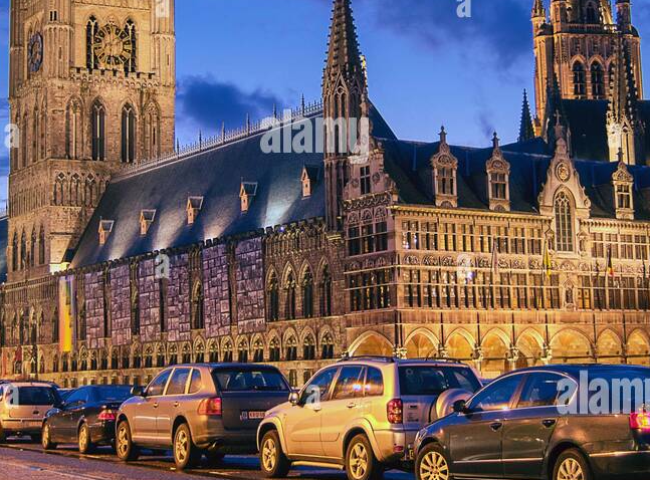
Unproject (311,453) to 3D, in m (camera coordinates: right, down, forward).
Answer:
(-0.20, 3.21, 20.48)

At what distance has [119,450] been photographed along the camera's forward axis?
26602mm

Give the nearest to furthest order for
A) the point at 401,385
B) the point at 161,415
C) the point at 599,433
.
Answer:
the point at 599,433 < the point at 401,385 < the point at 161,415

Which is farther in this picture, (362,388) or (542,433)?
(362,388)

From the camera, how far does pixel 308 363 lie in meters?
73.3

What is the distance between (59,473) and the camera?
2205 centimetres

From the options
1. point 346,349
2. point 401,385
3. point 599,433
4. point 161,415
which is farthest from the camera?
point 346,349

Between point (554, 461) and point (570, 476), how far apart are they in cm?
28

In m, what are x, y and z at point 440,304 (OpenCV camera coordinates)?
(5.85, 3.28, 68.62)

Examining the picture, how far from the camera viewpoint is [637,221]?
262ft

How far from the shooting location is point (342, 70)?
2901 inches

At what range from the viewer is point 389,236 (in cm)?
6802

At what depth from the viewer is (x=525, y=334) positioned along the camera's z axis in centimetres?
7286

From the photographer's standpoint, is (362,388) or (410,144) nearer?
(362,388)

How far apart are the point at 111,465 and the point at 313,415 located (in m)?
5.99

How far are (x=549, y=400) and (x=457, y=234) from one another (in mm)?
55043

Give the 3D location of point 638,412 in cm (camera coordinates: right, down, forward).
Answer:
(338, 185, 1465)

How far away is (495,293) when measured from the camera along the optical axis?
7163 cm

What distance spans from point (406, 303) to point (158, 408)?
42.9 meters

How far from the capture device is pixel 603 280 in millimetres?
77353

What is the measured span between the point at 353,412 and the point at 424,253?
49.6m

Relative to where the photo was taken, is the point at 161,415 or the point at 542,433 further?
the point at 161,415

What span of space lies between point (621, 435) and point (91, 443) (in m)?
17.1
